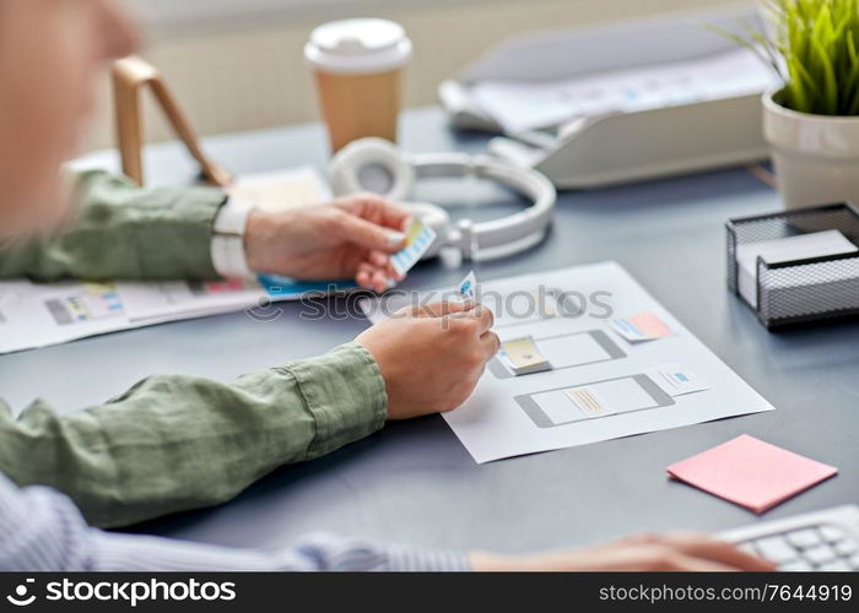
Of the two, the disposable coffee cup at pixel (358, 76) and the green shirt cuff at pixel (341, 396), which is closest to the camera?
green shirt cuff
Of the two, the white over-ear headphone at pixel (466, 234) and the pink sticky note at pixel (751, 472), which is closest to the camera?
pink sticky note
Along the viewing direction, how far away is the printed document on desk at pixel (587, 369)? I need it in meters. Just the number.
1.311
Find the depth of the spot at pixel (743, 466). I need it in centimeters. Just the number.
119.3
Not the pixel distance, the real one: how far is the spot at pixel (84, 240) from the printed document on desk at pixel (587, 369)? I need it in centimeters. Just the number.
45.1
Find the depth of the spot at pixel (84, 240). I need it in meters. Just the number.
1.499
